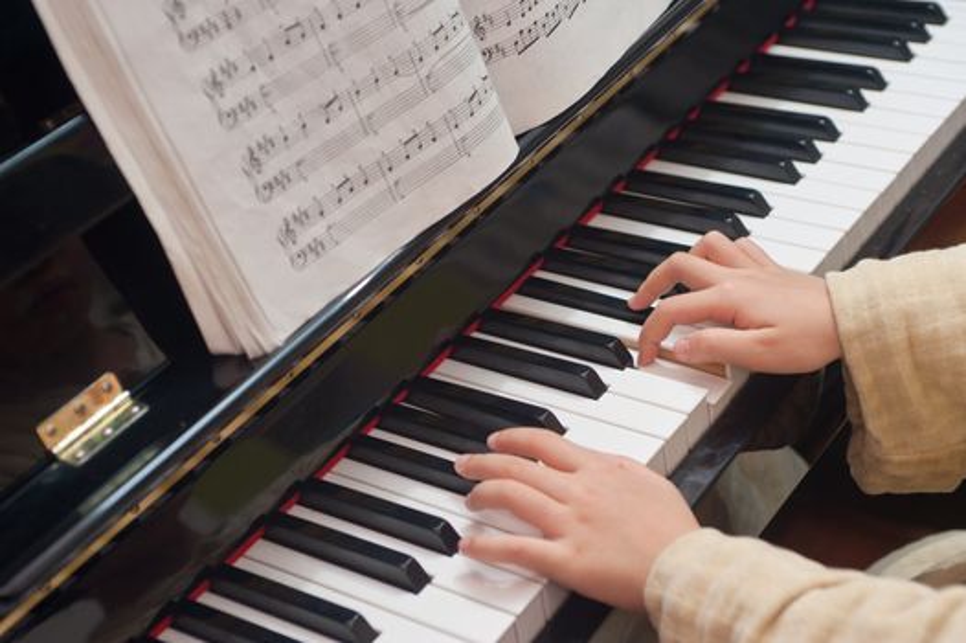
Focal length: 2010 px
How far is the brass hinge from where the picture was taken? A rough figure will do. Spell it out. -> ninety-six centimetres
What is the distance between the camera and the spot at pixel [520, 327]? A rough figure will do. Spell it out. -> one hundred eleven centimetres
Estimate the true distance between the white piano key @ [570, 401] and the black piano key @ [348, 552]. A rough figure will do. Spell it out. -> fifteen centimetres
